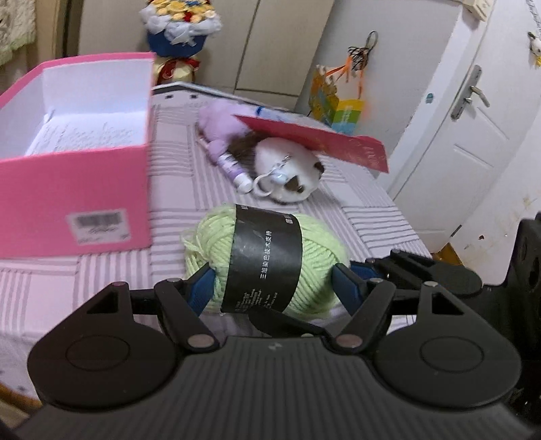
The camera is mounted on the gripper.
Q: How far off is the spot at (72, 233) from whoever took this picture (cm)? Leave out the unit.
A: 15.6
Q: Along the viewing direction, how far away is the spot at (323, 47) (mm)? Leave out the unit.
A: 1026
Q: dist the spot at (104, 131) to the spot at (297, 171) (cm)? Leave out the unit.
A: 29.0
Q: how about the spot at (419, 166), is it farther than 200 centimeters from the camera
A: no
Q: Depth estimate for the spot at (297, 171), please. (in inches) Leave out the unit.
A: 11.3
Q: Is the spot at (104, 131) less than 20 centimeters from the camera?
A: no
